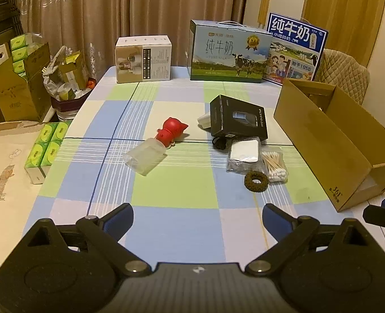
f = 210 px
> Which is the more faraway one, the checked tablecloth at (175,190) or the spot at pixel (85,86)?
spot at pixel (85,86)
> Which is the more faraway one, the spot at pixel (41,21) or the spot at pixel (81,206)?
spot at pixel (41,21)
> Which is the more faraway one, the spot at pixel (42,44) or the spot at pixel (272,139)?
spot at pixel (42,44)
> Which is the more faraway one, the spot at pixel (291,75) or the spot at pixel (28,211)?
spot at pixel (291,75)
